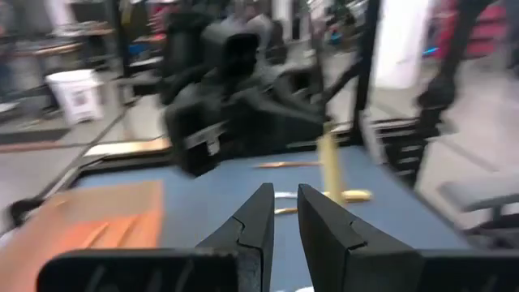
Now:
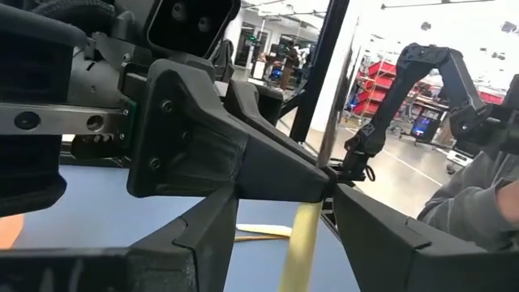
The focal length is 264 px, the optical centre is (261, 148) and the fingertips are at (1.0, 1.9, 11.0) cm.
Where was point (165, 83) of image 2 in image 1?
[240, 104]
